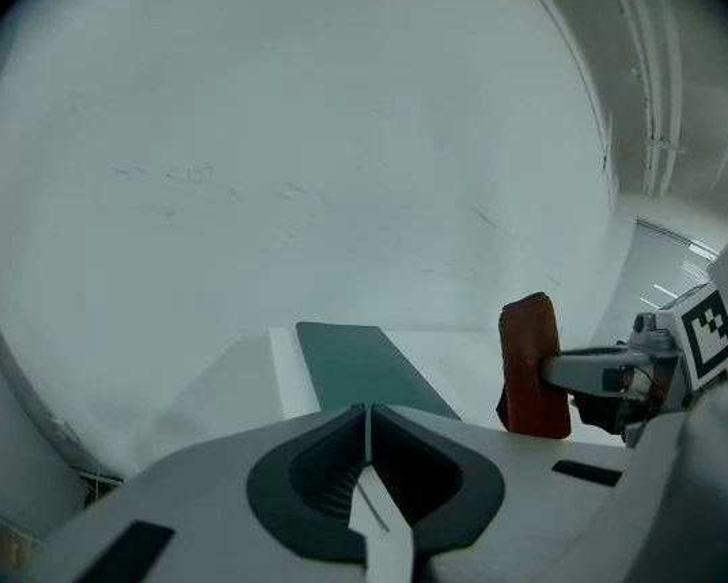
The range from the camera to the cloth at [531, 366] is 143 millimeters.
Checking the surface at [440, 192] against the notebook at [368, 366], the farther from the camera turns out to be the surface at [440, 192].
The depth of the surface at [473, 166] is 394 millimeters.
The estimated depth of the surface at [205, 277] from the camera is 265 millimeters.
The surface at [414, 204] is at a depth of 370 millimeters.
The range from the camera to the surface at [461, 129] is 349 millimeters.
The image puts the surface at [228, 366] at a depth of 320 millimeters.
